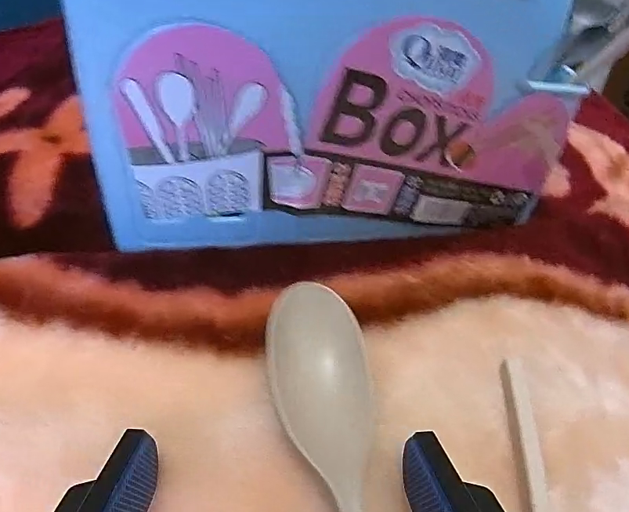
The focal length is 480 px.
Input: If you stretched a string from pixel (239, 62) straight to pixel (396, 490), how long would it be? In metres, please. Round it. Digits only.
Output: 0.13
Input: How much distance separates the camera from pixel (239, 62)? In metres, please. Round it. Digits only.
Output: 0.13
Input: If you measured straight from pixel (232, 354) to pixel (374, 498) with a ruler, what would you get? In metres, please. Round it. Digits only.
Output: 0.06
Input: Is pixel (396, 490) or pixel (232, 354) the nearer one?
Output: pixel (396, 490)
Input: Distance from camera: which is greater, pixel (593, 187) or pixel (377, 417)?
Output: pixel (593, 187)
